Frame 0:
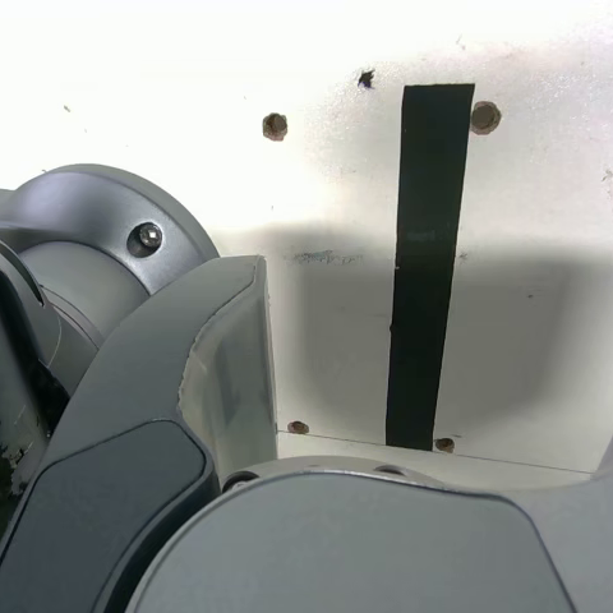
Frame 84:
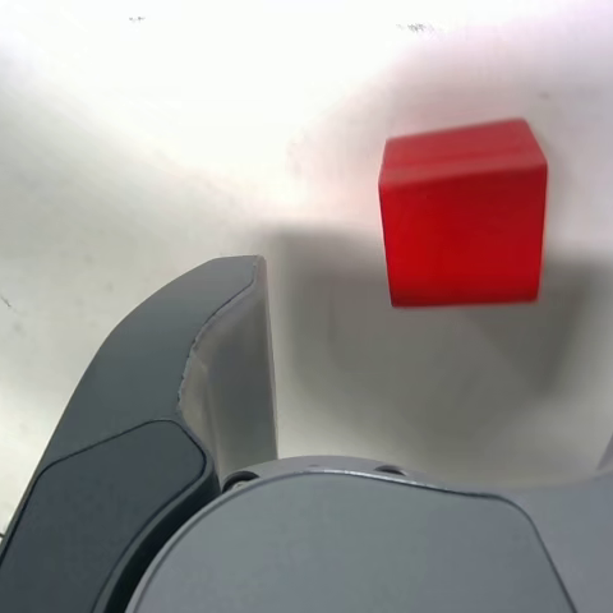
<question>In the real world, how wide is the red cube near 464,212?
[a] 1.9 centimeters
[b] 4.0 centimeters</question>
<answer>b</answer>
